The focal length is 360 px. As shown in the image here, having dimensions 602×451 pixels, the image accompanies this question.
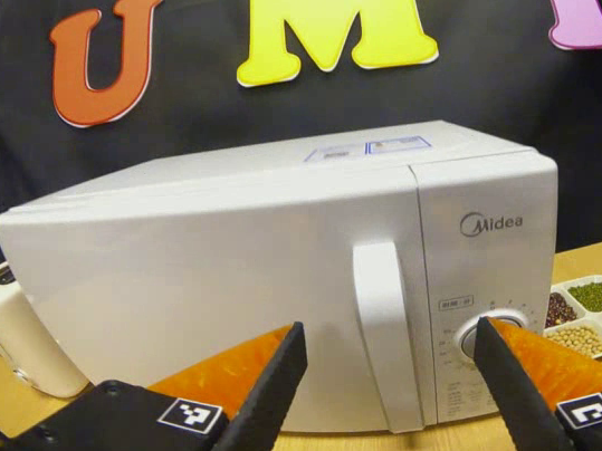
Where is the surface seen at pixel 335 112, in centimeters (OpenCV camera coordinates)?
(4.9, -19.9, 52.8)

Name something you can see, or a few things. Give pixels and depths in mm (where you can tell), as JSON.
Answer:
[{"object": "white toaster", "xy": [18, 330]}, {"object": "white microwave", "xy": [207, 270], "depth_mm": 174}]

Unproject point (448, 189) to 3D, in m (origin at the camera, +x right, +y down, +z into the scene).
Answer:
(0.062, -0.017, 0.140)

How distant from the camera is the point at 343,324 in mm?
180

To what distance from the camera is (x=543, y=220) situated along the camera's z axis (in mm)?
138

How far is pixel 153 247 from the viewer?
0.173 meters

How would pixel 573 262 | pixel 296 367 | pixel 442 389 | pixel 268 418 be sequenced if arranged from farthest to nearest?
pixel 573 262 > pixel 442 389 > pixel 296 367 > pixel 268 418

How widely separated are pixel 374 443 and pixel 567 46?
688 millimetres

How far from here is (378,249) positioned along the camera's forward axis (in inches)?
6.13

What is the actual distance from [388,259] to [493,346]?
6.2cm

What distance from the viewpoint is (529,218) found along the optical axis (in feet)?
0.454

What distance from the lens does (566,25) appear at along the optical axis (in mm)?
384

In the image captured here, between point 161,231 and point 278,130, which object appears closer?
point 161,231

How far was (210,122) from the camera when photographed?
1.816 ft

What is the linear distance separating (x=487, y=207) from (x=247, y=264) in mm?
115

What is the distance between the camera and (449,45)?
46.1 cm

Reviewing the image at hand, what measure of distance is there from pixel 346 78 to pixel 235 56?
0.629 ft

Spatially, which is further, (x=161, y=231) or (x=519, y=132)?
(x=519, y=132)
